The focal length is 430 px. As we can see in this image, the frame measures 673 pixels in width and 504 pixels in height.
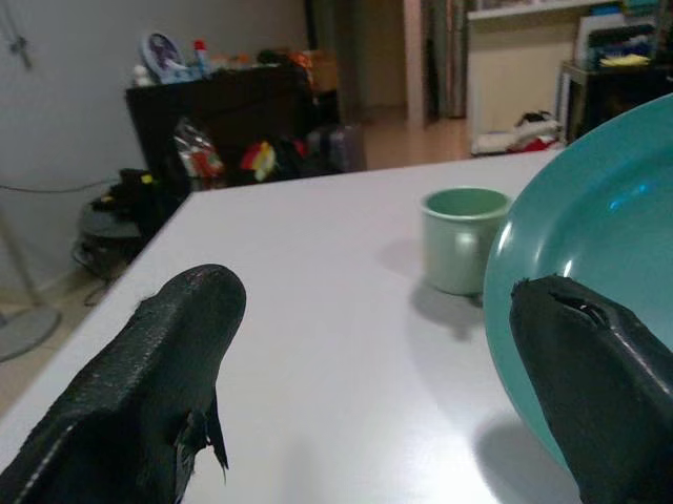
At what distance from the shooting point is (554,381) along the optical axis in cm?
8.3

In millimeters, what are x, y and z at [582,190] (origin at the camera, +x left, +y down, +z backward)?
(-120, -31, -211)

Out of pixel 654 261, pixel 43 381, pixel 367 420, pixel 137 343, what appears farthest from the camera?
pixel 43 381

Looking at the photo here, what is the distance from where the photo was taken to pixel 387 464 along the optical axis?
236mm

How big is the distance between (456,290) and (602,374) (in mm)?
298

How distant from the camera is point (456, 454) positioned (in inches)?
9.28

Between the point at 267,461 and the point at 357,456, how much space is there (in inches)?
2.04

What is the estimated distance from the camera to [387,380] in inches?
11.53

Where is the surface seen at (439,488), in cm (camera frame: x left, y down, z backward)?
(-5.1, 12.1, -21.9)

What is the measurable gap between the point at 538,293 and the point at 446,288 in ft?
0.915

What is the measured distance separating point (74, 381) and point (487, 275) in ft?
0.681

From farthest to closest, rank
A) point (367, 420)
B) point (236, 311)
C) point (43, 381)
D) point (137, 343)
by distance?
1. point (43, 381)
2. point (367, 420)
3. point (236, 311)
4. point (137, 343)

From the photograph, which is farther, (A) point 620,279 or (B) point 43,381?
(B) point 43,381

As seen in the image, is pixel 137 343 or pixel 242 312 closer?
pixel 137 343

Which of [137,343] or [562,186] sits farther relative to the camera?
[562,186]

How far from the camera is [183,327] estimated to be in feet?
0.235

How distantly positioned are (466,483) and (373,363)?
106mm

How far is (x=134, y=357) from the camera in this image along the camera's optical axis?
63 mm

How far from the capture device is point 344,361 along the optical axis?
0.315 metres

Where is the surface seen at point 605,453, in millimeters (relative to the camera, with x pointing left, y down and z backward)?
(-44, 33, -70)

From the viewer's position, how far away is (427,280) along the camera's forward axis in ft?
1.280

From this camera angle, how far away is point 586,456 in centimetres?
7.6

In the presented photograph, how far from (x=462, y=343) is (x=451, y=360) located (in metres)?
0.019
